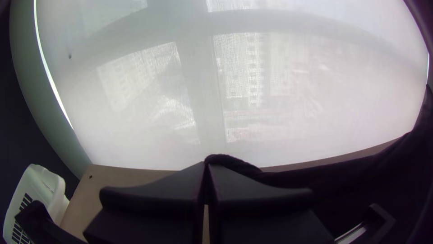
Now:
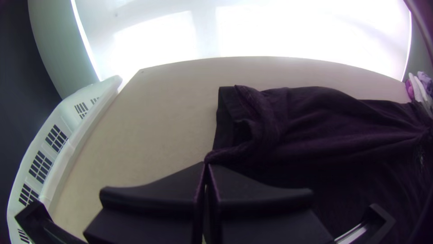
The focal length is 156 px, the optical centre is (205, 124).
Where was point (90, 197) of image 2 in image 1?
out of view
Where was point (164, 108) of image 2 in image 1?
out of view
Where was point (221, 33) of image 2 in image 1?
[222, 81]
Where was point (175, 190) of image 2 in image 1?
on the gripper
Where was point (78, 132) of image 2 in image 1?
out of view
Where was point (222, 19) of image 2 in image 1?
[223, 58]
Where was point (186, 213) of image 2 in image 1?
on the gripper
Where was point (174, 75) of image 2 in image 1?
hidden
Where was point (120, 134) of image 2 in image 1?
out of view
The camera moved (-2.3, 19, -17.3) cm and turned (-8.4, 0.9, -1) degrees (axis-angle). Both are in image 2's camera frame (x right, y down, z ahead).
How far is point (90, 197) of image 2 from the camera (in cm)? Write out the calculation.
Same point in image 1: out of view, so can't triangulate
Depth: about 13.9 cm
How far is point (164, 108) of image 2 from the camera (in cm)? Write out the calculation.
Same point in image 1: out of view, so can't triangulate
Depth: about 23.8 cm
